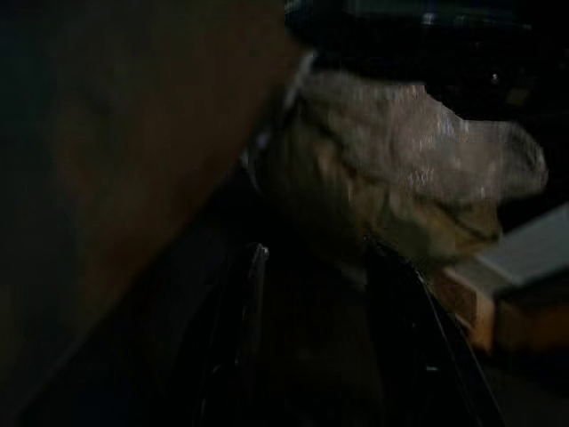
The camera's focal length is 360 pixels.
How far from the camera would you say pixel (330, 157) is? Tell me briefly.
73.5 cm or so.
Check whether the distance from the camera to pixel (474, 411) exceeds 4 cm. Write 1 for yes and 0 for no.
1
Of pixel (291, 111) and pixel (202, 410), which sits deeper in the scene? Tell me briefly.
Farther: pixel (291, 111)
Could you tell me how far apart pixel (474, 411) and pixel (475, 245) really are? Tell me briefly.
~66.2 cm
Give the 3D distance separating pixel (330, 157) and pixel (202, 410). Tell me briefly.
Somewhere around 69.2 cm.
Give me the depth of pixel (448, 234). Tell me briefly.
About 65.6 cm from the camera.
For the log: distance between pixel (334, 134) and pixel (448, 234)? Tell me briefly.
Straight line: 28.9 cm.
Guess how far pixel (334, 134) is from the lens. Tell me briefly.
Looks like 73.6 cm.
